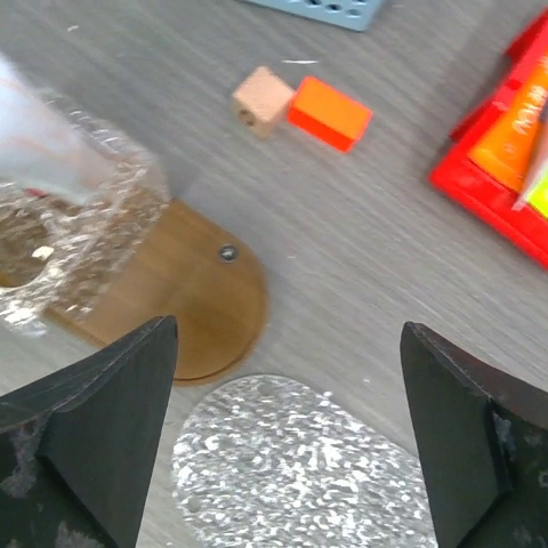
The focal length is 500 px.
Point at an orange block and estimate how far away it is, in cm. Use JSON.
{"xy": [327, 112], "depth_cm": 33.4}
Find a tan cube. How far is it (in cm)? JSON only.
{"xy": [262, 96], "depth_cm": 32.4}
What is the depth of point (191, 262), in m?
0.305
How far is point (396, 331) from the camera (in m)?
0.348
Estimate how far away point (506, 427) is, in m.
0.077
